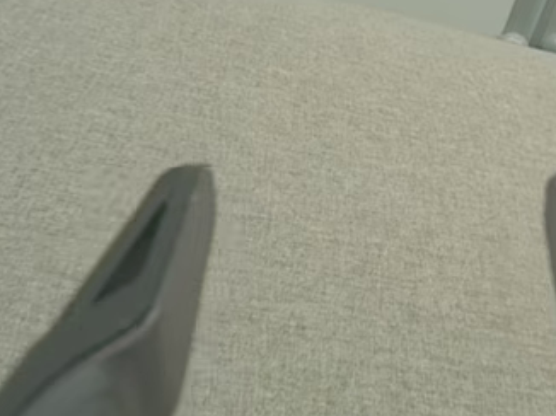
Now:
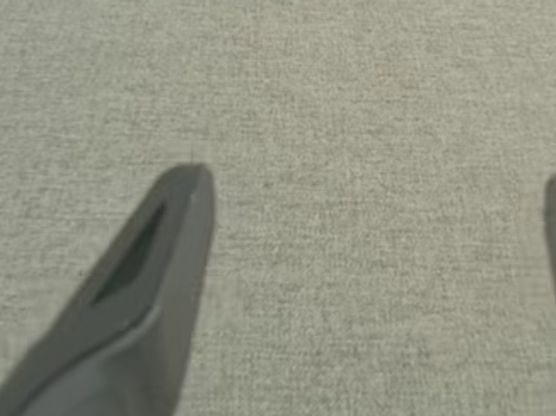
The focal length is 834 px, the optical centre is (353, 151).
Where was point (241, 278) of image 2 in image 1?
hidden
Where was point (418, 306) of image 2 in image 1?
[303, 296]
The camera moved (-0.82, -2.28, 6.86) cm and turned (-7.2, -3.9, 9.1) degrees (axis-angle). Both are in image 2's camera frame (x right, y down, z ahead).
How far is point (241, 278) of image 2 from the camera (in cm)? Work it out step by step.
Same point in image 1: hidden, so can't triangulate
Depth by eye ~ 19.2 cm
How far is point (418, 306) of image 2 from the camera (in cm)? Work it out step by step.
Same point in image 1: (303, 296)
Lens distortion: small
With the camera's turn undone = (303, 296) rotated by (7.2, 3.9, -9.1) degrees = (375, 192)
Parallax in y = 192 - 306 = -114 px
Pixels from centre = 192 - 151 = 41 px
Depth = (focal length * move down - pixels from centre * move ahead) / parallax = (834 * (-2.28) - 41 * 6.86) / (-114) = (-1901.52 - 281.26) / (-114) = -2182.78 / (-114) = 19.1 cm
